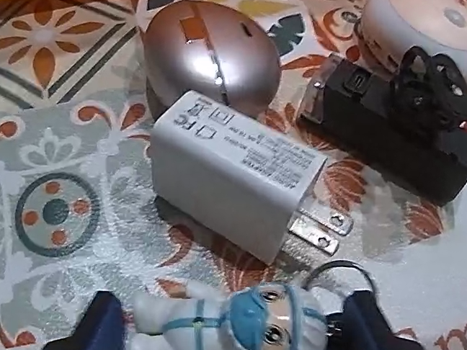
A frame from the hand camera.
The width across the white charger at <235, 174> works out to 3.6 cm.
